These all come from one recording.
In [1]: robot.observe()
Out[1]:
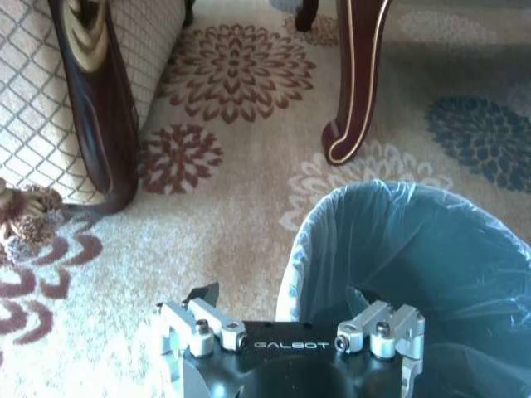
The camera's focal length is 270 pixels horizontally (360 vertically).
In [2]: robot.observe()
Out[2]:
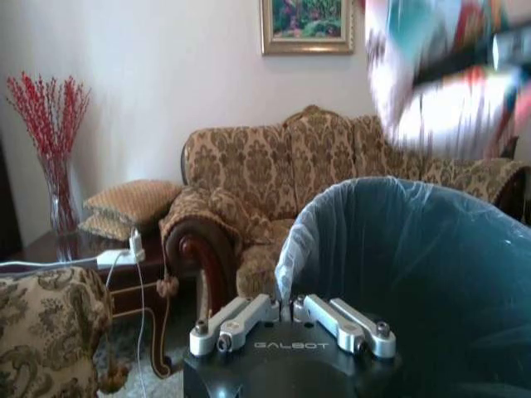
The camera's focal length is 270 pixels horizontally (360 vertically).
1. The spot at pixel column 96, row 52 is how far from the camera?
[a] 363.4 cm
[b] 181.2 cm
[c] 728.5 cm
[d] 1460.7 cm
b
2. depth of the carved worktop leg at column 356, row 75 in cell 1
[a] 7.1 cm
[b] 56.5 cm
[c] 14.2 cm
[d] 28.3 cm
b
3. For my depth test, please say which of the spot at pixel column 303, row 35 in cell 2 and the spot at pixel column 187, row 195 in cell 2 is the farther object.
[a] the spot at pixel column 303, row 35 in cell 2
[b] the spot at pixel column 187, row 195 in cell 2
a
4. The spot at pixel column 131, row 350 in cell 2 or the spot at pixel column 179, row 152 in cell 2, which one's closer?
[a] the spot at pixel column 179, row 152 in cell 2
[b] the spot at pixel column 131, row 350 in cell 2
b
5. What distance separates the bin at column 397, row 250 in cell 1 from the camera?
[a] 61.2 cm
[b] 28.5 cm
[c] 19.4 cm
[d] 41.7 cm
b
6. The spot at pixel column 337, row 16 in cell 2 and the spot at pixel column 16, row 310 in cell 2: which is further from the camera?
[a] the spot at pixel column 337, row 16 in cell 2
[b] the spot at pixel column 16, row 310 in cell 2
a
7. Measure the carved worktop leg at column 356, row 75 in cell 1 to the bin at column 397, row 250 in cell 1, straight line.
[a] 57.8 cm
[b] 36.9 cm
b
